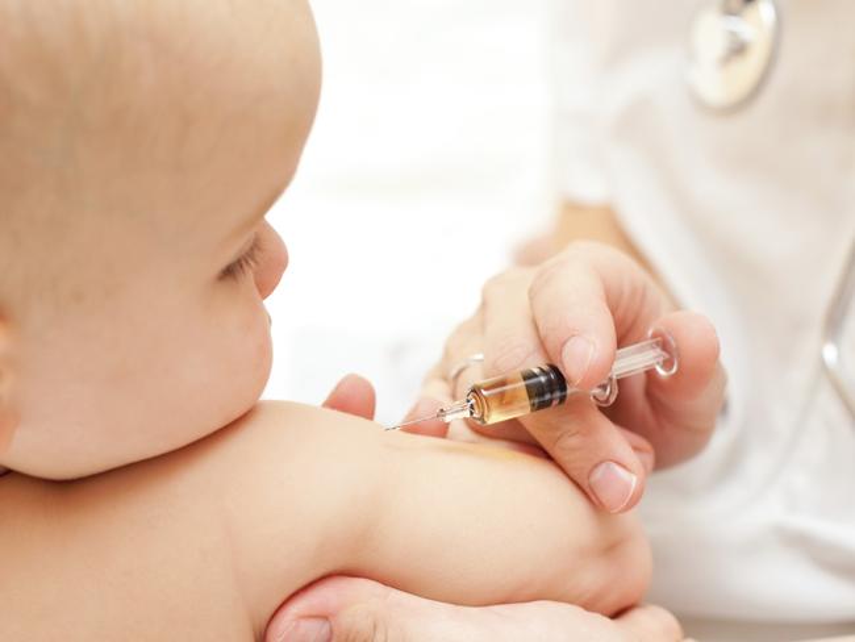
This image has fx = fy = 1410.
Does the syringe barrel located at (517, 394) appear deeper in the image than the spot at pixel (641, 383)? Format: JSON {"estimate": false}
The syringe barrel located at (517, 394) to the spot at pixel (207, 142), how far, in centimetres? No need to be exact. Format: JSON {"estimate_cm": 16}
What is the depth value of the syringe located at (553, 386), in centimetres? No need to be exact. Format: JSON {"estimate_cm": 50}
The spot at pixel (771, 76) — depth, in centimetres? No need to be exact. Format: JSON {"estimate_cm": 66}
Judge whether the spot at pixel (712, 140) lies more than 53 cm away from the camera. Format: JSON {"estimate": true}
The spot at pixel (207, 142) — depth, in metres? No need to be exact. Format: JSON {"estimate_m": 0.39}
